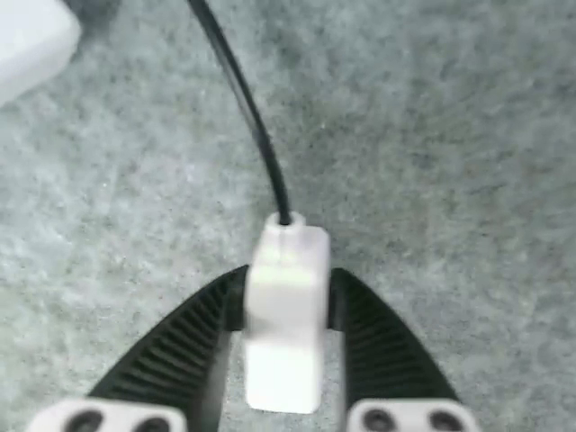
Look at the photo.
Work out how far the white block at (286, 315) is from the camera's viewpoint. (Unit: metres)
About 0.110 metres
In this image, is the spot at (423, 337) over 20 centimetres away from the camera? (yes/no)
No
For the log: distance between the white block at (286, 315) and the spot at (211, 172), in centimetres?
About 4.8 centimetres
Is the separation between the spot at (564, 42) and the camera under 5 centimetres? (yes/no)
No
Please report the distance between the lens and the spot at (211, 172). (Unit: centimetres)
About 12.3 centimetres
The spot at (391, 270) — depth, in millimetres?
About 137 millimetres
